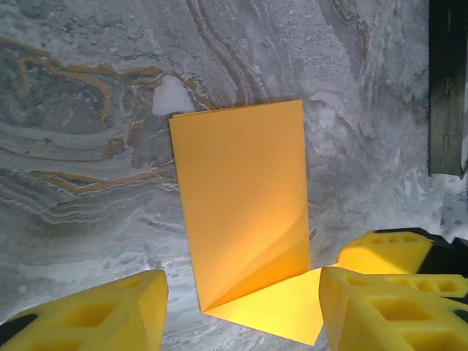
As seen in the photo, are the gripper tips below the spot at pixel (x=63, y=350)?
No.
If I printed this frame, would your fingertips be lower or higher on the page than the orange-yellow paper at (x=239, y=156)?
Lower.
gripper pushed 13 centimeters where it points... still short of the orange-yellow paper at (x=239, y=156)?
No.
